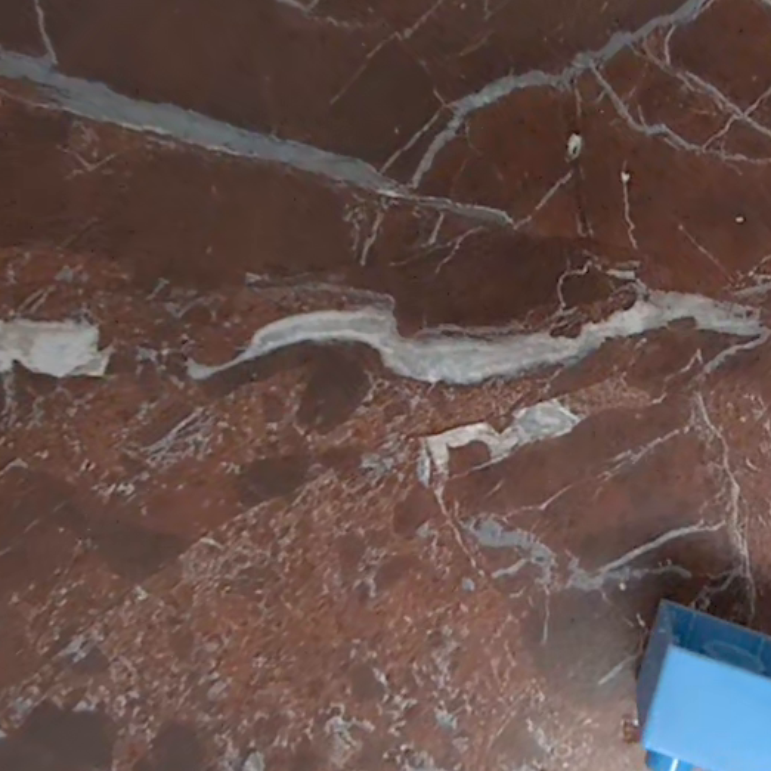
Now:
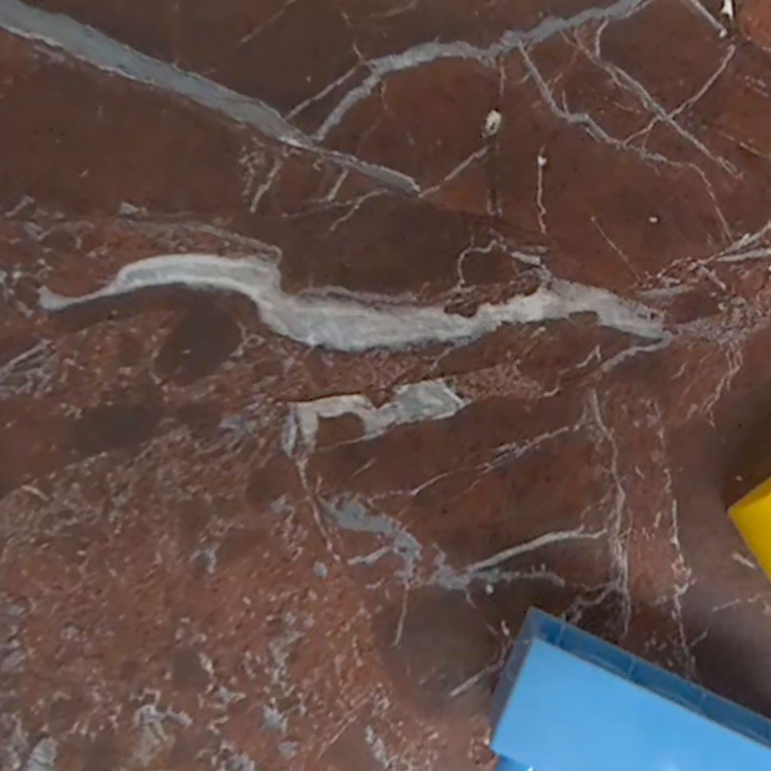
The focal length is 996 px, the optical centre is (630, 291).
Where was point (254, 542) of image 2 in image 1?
[407, 566]
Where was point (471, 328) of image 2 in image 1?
[577, 348]
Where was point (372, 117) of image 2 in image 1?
[461, 158]
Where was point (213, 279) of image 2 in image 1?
[336, 333]
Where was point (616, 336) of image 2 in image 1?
[715, 337]
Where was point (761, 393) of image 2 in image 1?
out of view
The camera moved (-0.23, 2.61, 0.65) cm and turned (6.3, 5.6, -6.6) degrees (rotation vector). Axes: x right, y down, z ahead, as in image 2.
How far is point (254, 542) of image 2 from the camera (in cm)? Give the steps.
Same point in image 1: (407, 566)
Lens distortion: small, but non-square pixels can throw off triangulation
Estimated depth ≈ 20.0 cm
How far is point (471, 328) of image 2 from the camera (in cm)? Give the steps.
Same point in image 1: (577, 348)
Lens distortion: small
Without the rotation = (577, 348) rotated by (-6.3, -5.6, 6.6) degrees = (465, 448)
Shift in y = 448 - 328 = 120 px
Pixels from centre = 448 - 291 = 157 px
Depth = (focal length * move down - pixels from centre * move ahead) / shift = (996 * 2.61 - 157 * 0.65) / 120 = (2599.56 - 102.05) / 120 = 2497.51 / 120 = 20.8 cm
